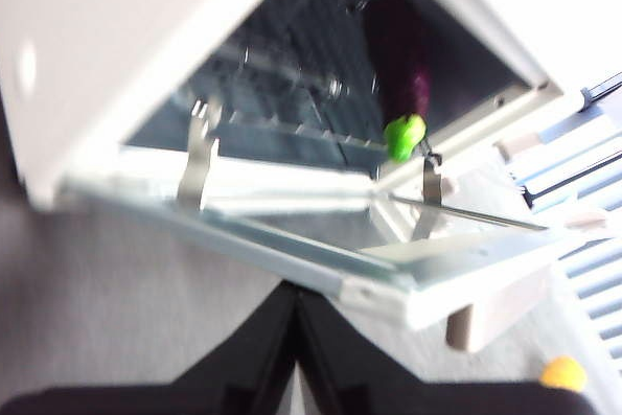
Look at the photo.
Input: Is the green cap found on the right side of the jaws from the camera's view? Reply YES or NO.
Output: YES.
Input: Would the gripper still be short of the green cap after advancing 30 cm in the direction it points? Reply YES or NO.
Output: NO.
